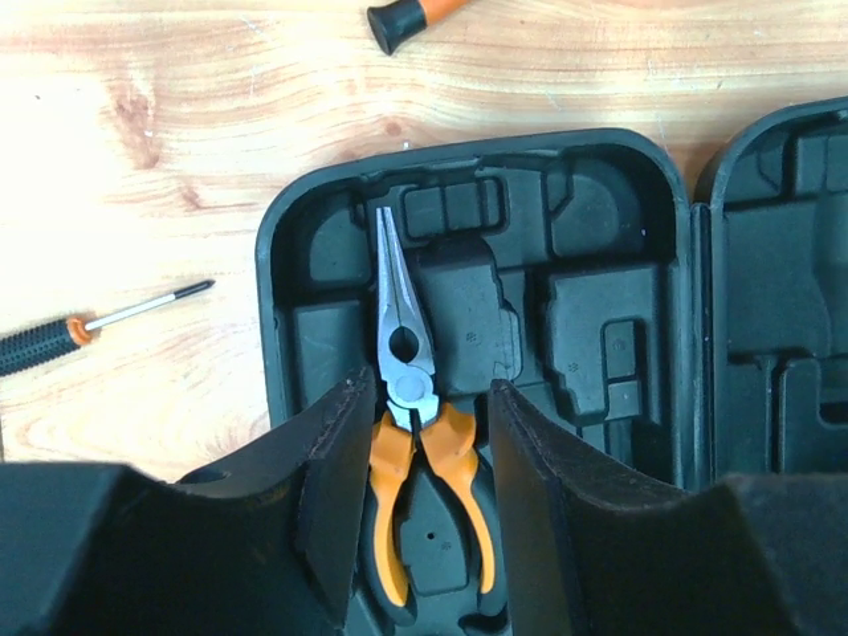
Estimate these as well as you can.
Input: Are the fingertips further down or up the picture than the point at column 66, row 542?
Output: Up.
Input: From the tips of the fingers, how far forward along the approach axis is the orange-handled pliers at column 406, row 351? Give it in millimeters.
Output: 21 mm.
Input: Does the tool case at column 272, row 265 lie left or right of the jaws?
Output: Left.
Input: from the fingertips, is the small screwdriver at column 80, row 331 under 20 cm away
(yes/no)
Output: Yes.
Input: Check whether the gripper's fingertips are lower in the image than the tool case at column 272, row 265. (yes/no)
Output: Yes.
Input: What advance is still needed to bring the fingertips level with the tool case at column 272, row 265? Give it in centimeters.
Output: 3.5 cm.
